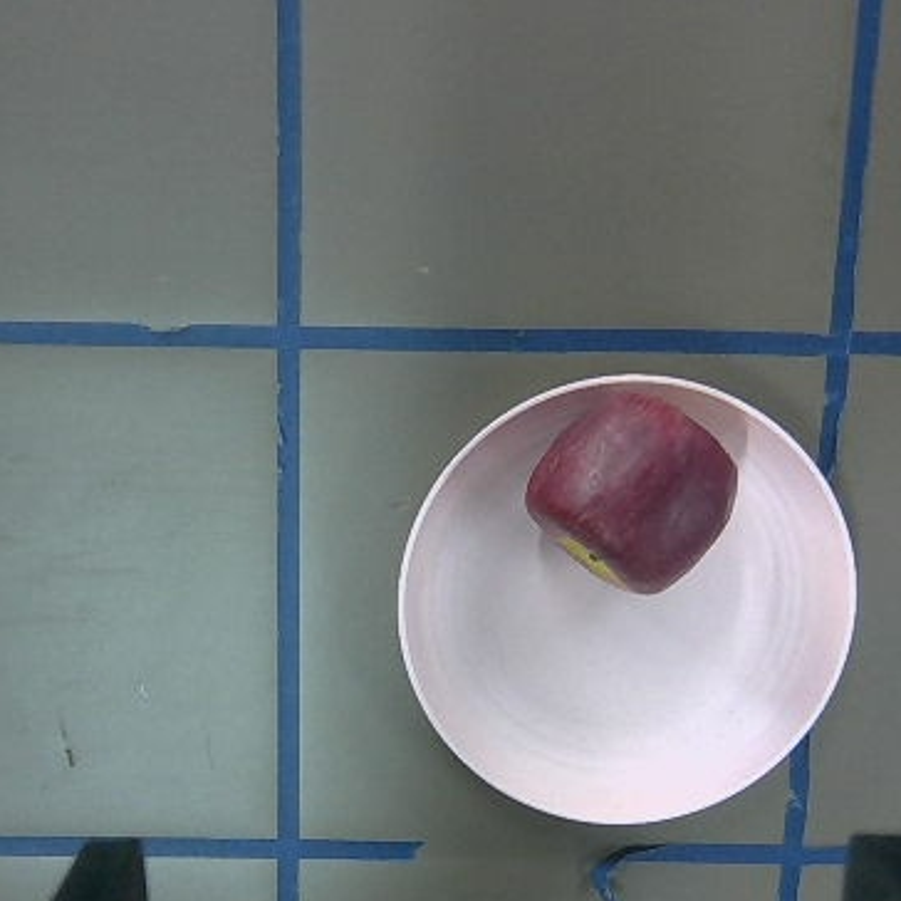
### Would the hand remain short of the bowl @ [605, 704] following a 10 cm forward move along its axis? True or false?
True.

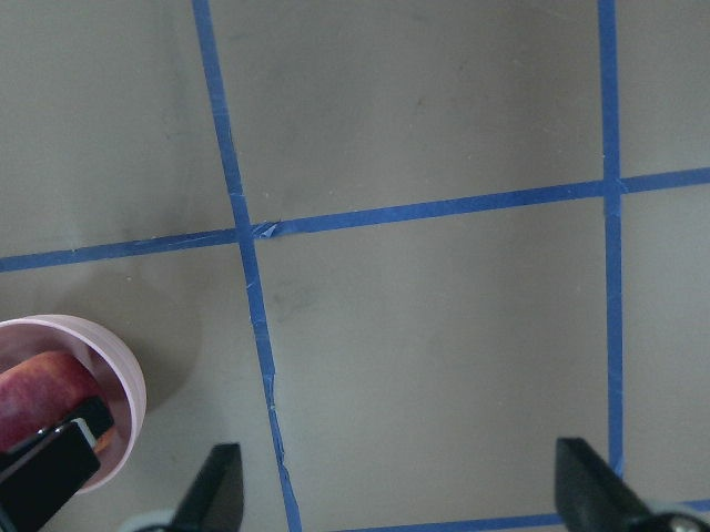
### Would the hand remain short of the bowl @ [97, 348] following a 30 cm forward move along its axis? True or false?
False.

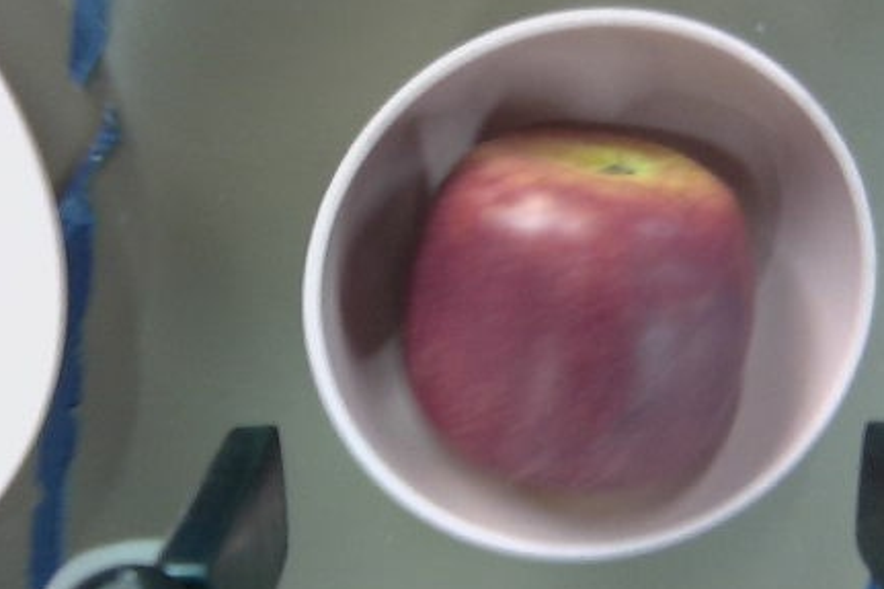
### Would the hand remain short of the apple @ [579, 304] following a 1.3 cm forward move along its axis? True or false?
True.

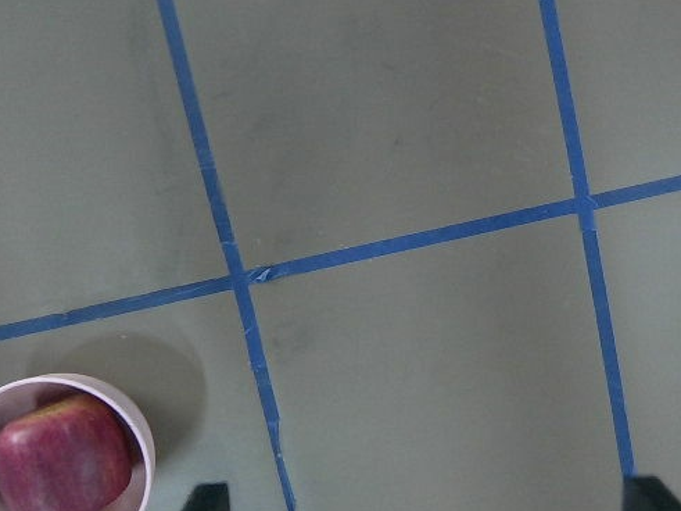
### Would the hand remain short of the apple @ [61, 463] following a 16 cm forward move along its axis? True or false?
True.

